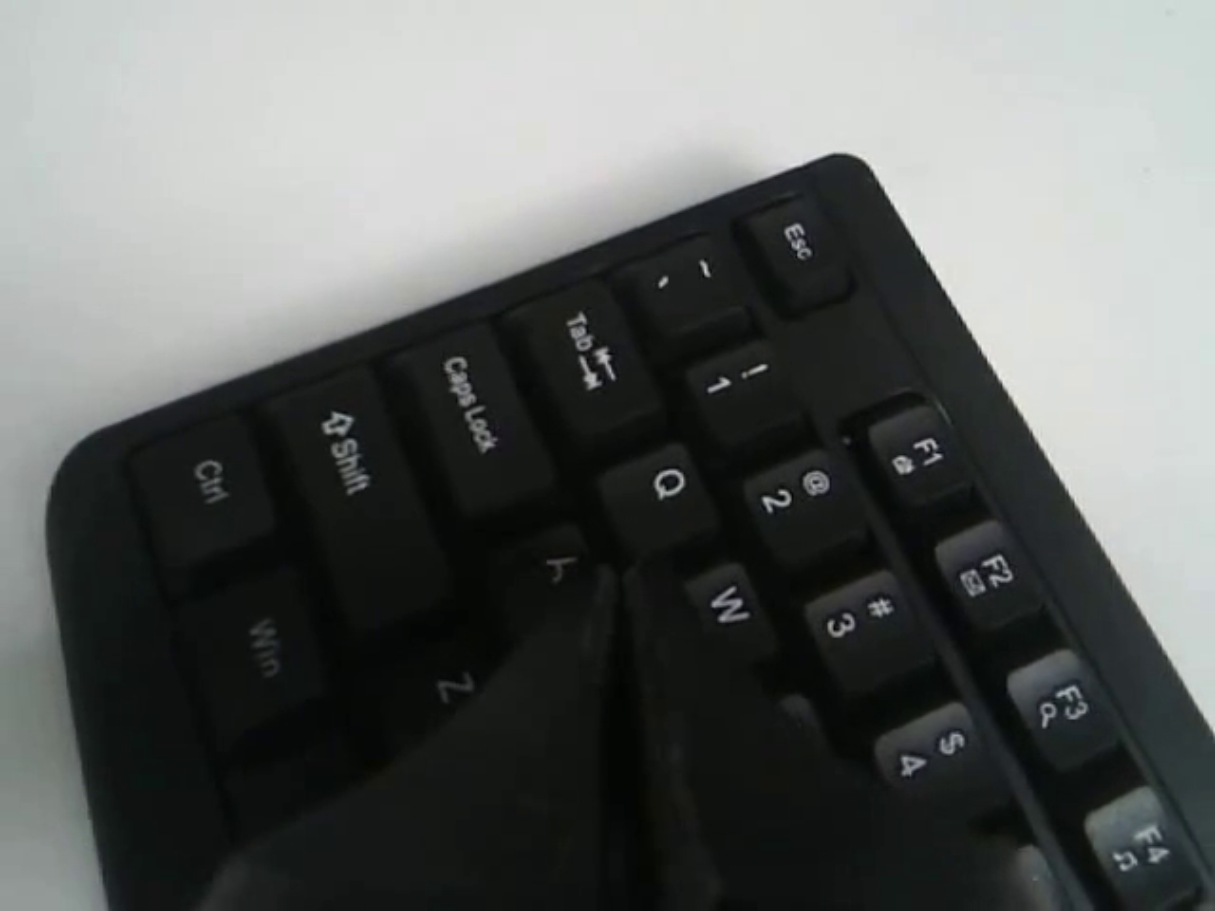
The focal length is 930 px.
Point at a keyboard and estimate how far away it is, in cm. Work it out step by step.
Pixel: (306, 555)
Edges: (48, 534), (1088, 532)
Size in pixels = √((1088 − 48)² + (534 − 532)²) = 1040 px
Actual size ≈ 14.7 cm
Depth = focal length × actual size / size in pixels = 930 × 14.7 / 1040 = 13.1 cm
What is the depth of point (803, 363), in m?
0.141
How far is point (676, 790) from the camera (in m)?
0.065
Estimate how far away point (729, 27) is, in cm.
17.8
